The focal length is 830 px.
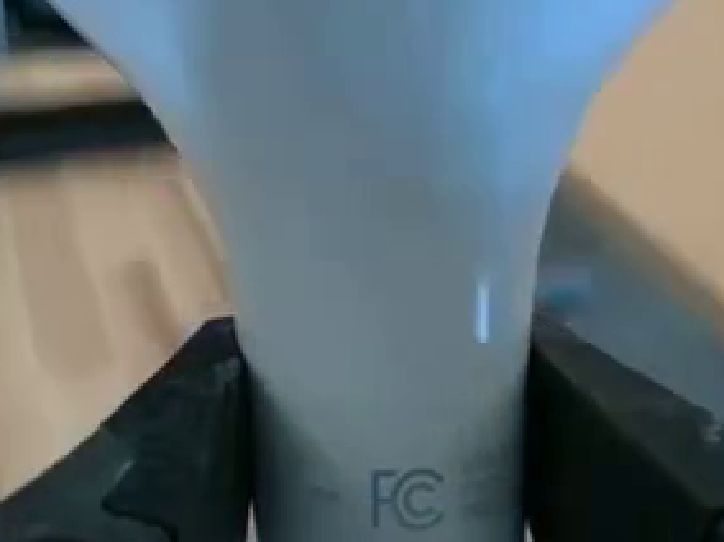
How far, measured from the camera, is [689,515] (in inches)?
2.62

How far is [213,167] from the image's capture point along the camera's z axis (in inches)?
3.27

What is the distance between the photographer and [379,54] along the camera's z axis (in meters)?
0.072

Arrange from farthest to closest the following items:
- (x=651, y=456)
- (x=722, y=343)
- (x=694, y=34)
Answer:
1. (x=694, y=34)
2. (x=722, y=343)
3. (x=651, y=456)

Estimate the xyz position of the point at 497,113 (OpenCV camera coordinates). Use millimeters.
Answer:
(12, -15, 77)

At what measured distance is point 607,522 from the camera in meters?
0.080

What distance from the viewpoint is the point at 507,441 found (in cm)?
9.3

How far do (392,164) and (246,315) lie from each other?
0.080 ft

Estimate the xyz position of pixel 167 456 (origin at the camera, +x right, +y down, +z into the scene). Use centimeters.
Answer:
(-1.6, 1.5, 6.8)

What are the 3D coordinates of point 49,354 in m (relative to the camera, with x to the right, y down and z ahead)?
(-0.185, 0.049, 0.479)

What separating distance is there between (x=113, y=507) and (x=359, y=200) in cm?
3.5

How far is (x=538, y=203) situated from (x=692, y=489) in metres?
0.032

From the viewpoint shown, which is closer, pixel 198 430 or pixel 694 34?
pixel 198 430

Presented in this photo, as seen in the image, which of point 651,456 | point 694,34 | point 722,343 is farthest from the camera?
point 694,34

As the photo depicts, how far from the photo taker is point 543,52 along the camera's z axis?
0.076m

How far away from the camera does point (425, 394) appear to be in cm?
8.6

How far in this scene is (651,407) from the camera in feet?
0.266

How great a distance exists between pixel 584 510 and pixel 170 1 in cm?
6.3

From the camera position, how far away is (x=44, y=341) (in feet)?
1.594

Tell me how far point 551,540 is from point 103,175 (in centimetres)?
58.9

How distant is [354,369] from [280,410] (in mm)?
10

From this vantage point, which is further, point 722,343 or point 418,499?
point 722,343

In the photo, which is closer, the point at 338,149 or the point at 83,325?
the point at 338,149
